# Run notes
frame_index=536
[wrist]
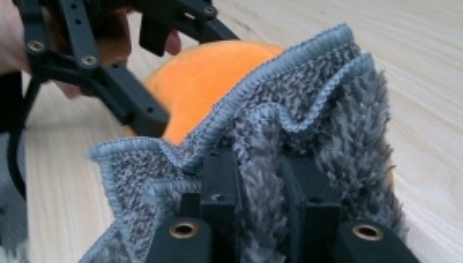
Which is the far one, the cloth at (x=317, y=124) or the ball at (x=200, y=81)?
The ball
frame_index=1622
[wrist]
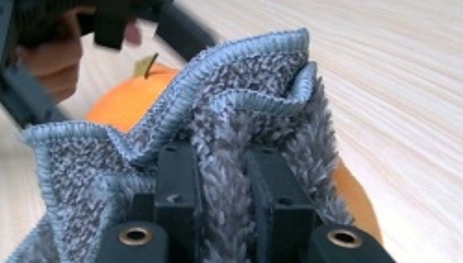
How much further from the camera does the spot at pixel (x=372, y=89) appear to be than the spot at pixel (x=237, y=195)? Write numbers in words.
Two hundred forty-three millimetres
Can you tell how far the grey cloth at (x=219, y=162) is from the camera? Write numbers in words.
Eighty-eight millimetres
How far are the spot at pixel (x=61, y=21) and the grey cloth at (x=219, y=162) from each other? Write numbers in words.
One hundred eighty-three millimetres
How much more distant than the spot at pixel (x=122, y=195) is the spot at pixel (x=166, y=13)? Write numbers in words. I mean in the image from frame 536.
One hundred five millimetres
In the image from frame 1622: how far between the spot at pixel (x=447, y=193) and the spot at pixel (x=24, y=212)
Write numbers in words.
Two hundred sixty-nine millimetres
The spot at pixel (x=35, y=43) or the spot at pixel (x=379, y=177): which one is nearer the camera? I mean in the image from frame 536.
The spot at pixel (x=379, y=177)
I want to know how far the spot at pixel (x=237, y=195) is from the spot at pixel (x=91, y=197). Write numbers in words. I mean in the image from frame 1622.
Thirty-five millimetres
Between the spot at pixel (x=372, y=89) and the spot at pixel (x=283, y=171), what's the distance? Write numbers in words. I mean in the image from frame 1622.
Two hundred sixty-three millimetres
